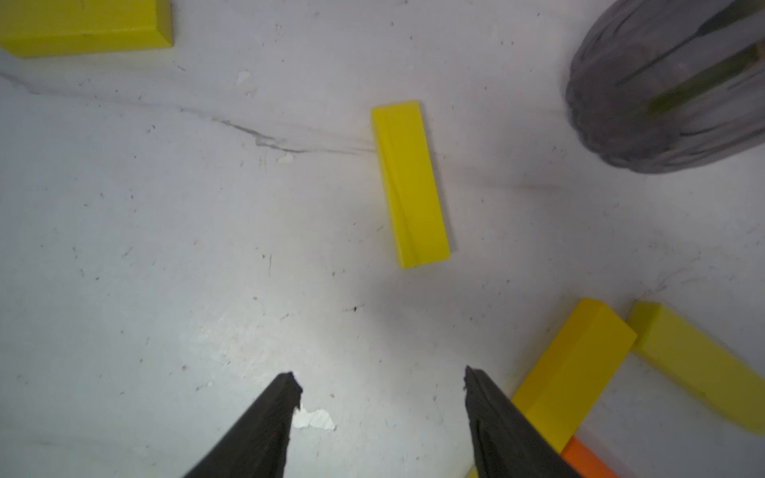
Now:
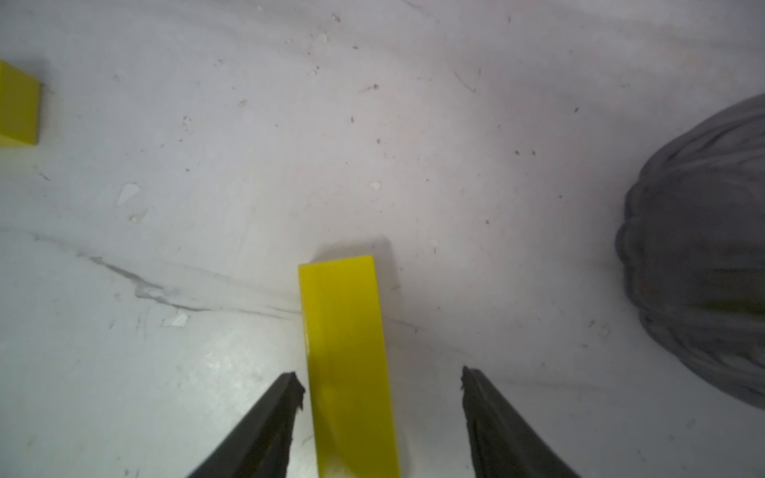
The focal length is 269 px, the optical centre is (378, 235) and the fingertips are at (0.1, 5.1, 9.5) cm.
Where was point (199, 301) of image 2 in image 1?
[300, 146]
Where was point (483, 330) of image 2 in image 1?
[487, 155]
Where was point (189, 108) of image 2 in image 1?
[278, 19]
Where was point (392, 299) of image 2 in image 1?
[427, 139]
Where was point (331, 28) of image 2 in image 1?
out of view
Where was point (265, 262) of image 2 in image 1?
[342, 119]
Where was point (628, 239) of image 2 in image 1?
[571, 88]
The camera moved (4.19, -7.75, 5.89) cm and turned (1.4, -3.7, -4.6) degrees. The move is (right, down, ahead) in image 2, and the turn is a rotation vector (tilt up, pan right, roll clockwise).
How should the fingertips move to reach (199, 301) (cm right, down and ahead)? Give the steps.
Same point in image 1: (300, 146)
Lens distortion: small, but non-square pixels can throw off triangulation
Depth by eye ~ 11.3 cm
Right of the camera ~ -7.6 cm
Down from the camera ~ 2.6 cm
Offset = (right, down, depth) - fingertips = (-7.6, 2.6, 11.3) - (0.1, 5.1, 9.5) = (-7.7, -2.5, 1.8) cm
Is that point where the fingertips would close? no
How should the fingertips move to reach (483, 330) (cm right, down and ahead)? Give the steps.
Same point in image 1: (487, 155)
Lens distortion: small, but non-square pixels can throw off triangulation
Depth by eye ~ 11.8 cm
Right of the camera ~ 4.6 cm
Down from the camera ~ 3.9 cm
Offset = (right, down, depth) - fingertips = (4.6, 3.9, 11.8) - (0.1, 5.1, 9.5) = (4.5, -1.2, 2.3) cm
Is that point where the fingertips would close? no
